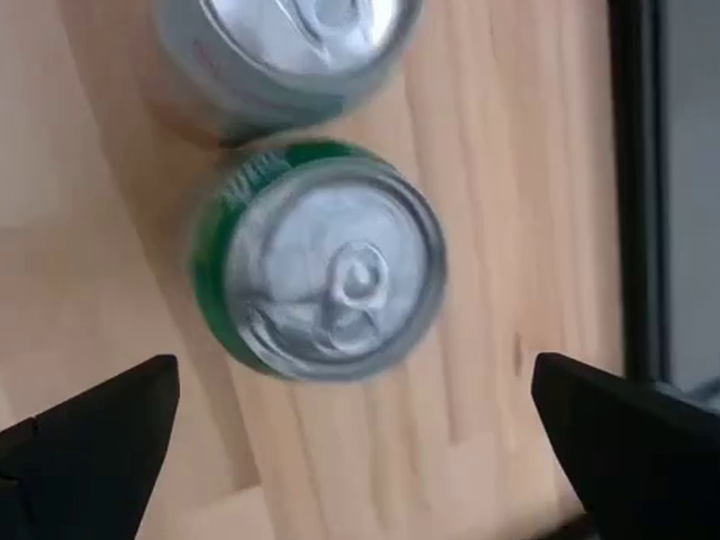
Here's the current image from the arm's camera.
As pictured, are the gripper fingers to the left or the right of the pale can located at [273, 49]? Right
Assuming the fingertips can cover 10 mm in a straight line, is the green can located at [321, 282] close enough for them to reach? No
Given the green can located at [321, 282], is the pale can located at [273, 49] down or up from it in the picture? Up
